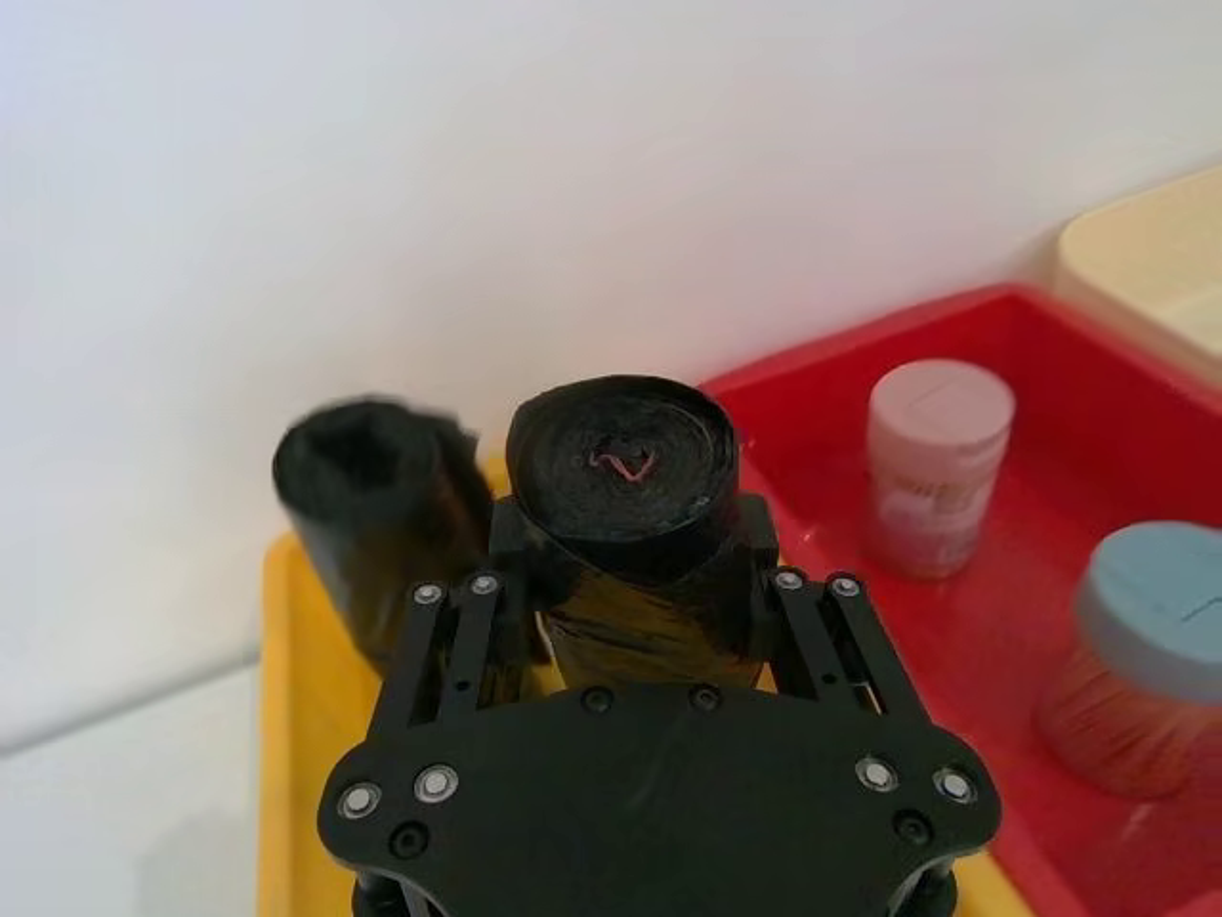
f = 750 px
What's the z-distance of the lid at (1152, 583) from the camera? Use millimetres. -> 216
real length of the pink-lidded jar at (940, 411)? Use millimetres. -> 93
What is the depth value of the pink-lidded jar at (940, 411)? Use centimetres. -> 28.6
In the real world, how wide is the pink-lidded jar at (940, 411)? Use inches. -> 1.9
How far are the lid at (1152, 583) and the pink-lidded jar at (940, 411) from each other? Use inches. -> 3.7
